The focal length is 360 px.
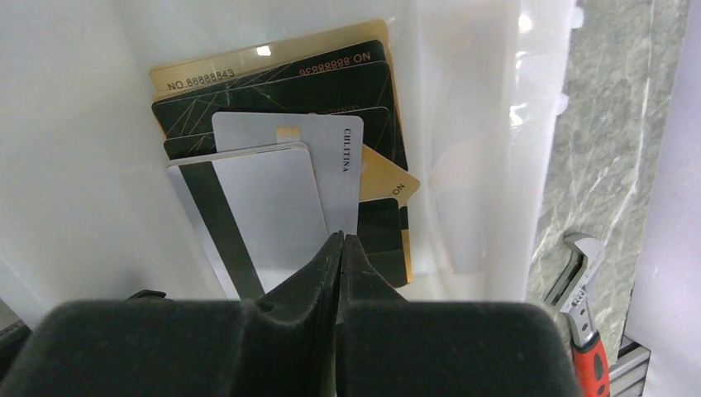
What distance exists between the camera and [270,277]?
16.0 cm

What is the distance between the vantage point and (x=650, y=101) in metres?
0.301

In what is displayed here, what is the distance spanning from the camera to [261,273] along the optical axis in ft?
0.519

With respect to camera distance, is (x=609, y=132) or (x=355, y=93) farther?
(x=609, y=132)

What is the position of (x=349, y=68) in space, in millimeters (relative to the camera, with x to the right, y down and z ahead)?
(-3, -45, 126)

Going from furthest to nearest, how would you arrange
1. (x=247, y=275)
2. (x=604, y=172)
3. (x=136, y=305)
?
(x=604, y=172) > (x=247, y=275) > (x=136, y=305)

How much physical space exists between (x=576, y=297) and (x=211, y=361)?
0.351m

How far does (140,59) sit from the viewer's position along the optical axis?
130mm

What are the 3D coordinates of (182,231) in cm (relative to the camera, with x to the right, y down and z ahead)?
(-6.7, 1.3, 13.8)

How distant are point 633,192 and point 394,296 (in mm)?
349

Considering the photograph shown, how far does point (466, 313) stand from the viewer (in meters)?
0.033

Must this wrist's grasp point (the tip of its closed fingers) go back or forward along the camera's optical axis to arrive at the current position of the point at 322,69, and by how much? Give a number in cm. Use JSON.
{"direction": "back", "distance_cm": 2.3}

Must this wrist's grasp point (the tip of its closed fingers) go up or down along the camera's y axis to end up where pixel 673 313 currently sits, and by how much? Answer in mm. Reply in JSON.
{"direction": "down", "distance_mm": 110}

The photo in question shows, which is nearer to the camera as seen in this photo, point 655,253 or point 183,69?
point 183,69

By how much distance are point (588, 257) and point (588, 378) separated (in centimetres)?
14.8

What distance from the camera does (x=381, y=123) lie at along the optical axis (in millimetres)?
135

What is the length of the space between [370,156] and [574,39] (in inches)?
7.94

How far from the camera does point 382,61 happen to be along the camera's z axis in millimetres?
125

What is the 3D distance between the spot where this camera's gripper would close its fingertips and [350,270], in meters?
0.050

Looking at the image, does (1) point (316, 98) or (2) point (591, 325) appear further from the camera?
(2) point (591, 325)

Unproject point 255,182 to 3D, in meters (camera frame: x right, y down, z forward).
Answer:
(-0.039, -0.006, 0.138)

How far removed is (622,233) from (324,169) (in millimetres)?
334

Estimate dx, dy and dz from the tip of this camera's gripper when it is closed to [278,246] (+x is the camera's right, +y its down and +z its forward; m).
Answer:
(-0.028, 0.003, 0.003)

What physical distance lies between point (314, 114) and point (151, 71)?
0.200 feet

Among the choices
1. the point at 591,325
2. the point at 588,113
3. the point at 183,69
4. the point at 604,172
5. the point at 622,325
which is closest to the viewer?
the point at 183,69

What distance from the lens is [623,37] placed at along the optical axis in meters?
0.265

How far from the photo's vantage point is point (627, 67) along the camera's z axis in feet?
0.906
